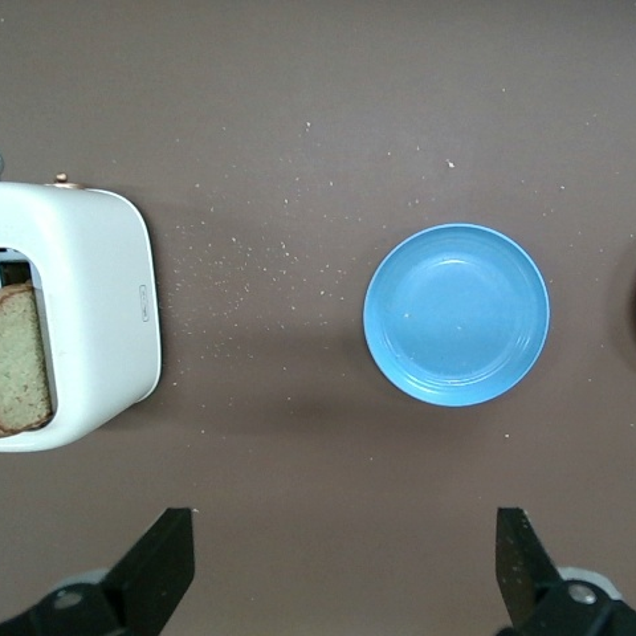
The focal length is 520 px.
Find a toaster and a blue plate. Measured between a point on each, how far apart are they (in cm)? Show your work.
Toaster: at (64, 237), depth ≈ 40.3 cm
Blue plate: at (456, 308), depth ≈ 56.3 cm
Difference across the image ≈ 33.8 cm
Depth difference = 56.3 - 40.3 = 16.0 cm
Straight-line distance = √(difference across the image² + depth difference²) = √(33.8² + 16.0²) = 37.4 cm
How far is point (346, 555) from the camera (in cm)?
62.6
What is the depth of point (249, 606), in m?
0.637
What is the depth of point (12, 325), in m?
0.380
